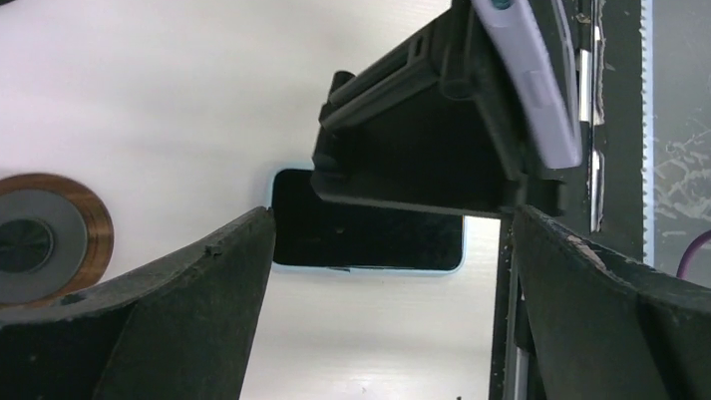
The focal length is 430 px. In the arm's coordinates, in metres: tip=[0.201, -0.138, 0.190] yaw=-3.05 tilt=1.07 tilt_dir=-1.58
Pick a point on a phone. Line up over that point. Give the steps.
Phone: pixel (343, 237)
Spot straight below the gripper: (354, 228)
Offset right in the image ≈ -0.008 m
Offset up in the image ≈ -0.006 m
Image right, in the arm's axes = (cos(yaw), sin(yaw)) = (cos(-3.05), sin(-3.05)) = (-0.996, -0.091)
Image up, in the arm's axes = (-sin(yaw), cos(yaw)) = (0.091, -0.996)
Move = offset right · image right + offset up · image up = -0.008 · (-0.996, -0.091) + (-0.006) · (0.091, -0.996) = (0.007, 0.007) m
Goal = tip + move = (0.201, -0.138) + (0.007, 0.007) = (0.208, -0.131) m
Length of the move = √(0.007² + 0.007²) = 0.010 m
Lined up to begin with (within 0.02 m)? 0.010 < 0.02, so yes
